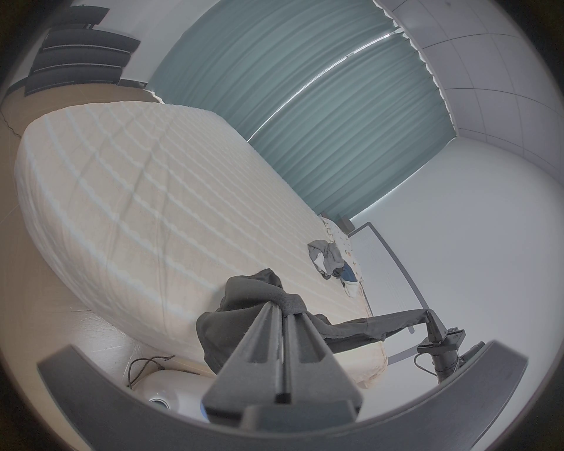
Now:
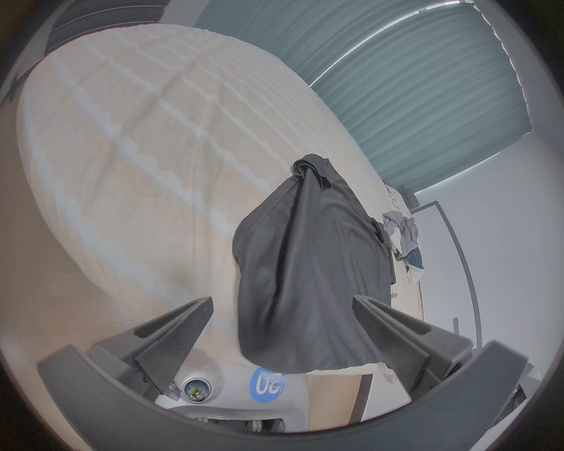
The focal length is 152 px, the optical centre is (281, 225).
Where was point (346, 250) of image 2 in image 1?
[254, 274]
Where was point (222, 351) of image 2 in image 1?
[173, 322]
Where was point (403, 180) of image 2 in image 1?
[339, 209]
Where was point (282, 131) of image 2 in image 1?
[209, 201]
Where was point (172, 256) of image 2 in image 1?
[150, 277]
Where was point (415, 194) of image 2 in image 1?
[350, 219]
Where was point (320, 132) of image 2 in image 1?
[244, 191]
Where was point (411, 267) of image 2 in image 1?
[346, 282]
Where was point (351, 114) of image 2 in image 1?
[286, 161]
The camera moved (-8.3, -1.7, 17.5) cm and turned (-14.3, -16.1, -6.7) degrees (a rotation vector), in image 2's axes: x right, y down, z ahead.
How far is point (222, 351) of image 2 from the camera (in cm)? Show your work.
In image 1: (173, 322)
Lens distortion: too large to triangulate
Depth ≈ 9.7 cm
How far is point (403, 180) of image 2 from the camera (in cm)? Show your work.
In image 1: (339, 209)
Lens distortion: too large to triangulate
Depth ≈ 149.1 cm
